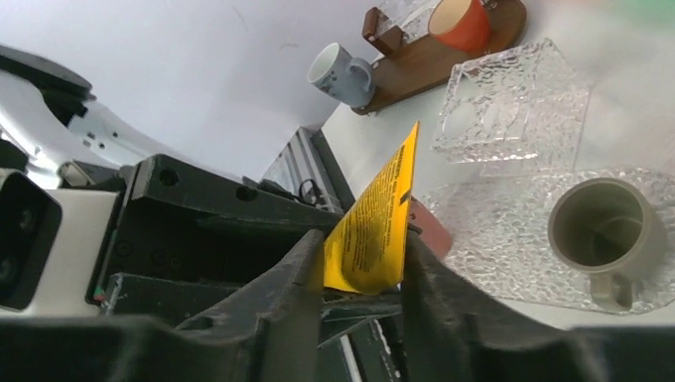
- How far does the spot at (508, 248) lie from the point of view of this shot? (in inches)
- 14.8 in
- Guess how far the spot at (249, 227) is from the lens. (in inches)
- 7.6 in
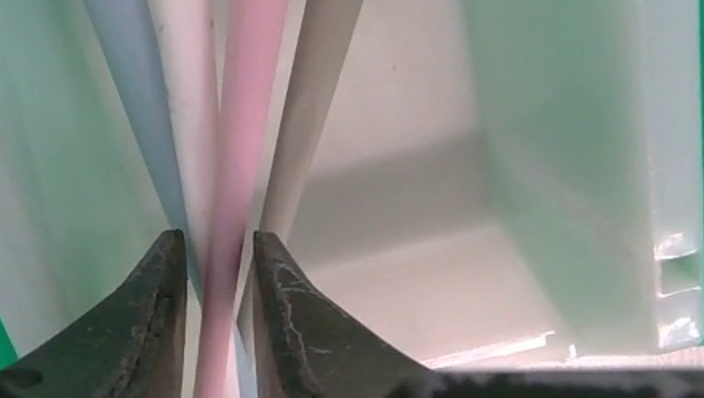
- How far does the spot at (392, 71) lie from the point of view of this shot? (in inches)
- 7.2 in
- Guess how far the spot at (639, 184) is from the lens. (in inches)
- 4.9 in
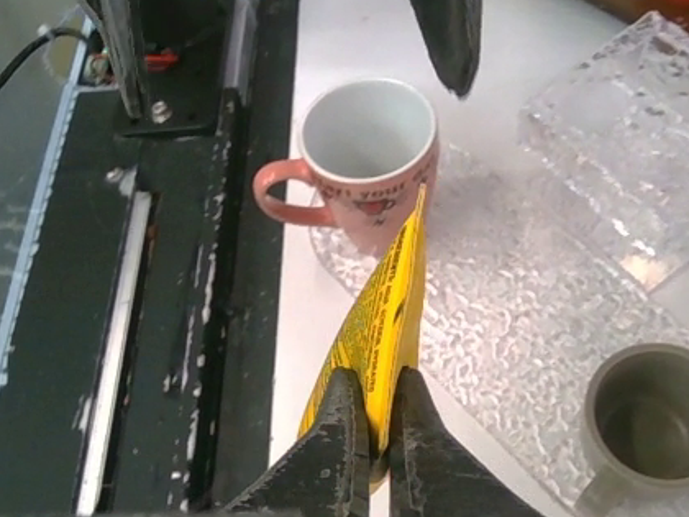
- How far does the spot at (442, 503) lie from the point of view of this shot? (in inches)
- 3.1 in
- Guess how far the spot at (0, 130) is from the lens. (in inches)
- 20.4 in
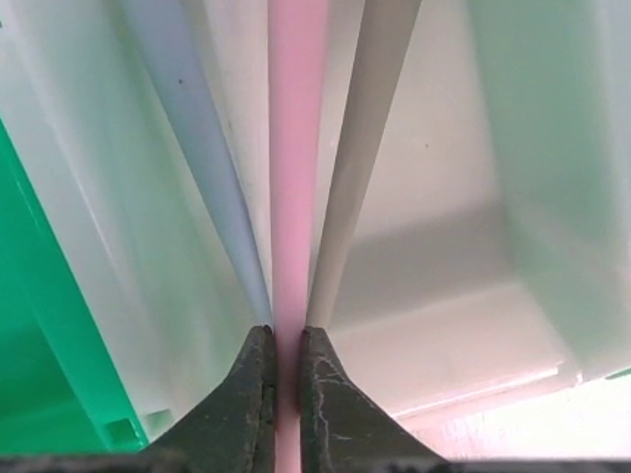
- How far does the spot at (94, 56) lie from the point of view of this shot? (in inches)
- 5.4 in
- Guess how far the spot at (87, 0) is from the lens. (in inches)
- 5.6 in
